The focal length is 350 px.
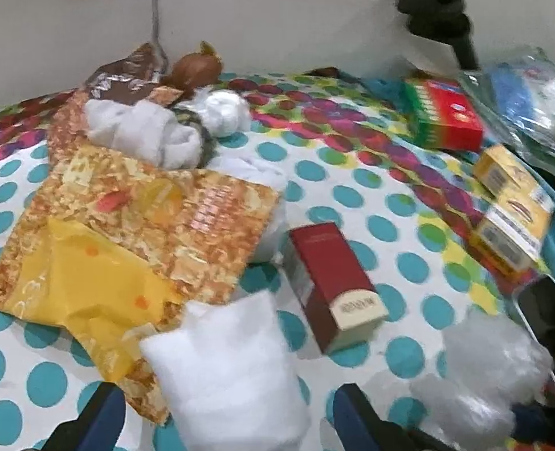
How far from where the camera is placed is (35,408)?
0.400ft

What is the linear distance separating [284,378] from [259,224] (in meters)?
0.07

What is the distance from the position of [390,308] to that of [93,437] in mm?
168

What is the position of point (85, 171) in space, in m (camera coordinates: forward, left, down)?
(0.160, 0.097, -0.031)

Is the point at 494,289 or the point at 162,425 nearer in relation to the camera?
the point at 162,425

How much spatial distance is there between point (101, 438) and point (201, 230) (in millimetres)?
102

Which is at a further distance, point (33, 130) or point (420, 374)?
point (33, 130)

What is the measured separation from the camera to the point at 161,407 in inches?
5.10

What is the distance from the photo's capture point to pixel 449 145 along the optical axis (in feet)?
1.05

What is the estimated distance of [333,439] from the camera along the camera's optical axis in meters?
0.14

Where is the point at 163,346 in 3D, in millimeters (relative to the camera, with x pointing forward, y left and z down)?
(100, 35, 37)

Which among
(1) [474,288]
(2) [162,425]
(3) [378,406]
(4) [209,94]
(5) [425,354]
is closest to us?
(2) [162,425]

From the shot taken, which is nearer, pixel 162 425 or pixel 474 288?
pixel 162 425

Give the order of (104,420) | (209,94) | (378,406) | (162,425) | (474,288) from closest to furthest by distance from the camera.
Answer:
(104,420) → (162,425) → (378,406) → (474,288) → (209,94)

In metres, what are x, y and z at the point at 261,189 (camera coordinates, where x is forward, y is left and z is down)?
(0.162, 0.007, -0.017)

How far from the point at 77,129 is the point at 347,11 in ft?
1.06

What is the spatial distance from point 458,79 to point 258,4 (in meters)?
0.24

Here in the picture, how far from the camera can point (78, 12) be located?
28.4cm

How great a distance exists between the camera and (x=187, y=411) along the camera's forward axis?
0.09m

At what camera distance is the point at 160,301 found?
0.470ft

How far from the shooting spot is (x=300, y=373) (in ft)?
0.52

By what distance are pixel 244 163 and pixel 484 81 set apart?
36.7cm

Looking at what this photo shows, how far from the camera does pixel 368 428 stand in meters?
0.08
